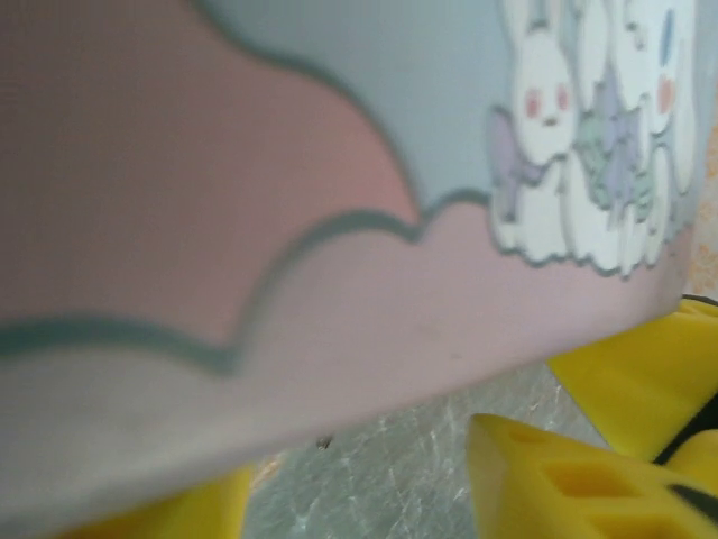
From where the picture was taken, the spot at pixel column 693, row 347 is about 119 mm away.
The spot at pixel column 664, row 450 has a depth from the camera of 129 mm.
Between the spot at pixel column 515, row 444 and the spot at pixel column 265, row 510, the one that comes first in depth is the spot at pixel column 515, row 444.
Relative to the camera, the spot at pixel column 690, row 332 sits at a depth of 118 mm.
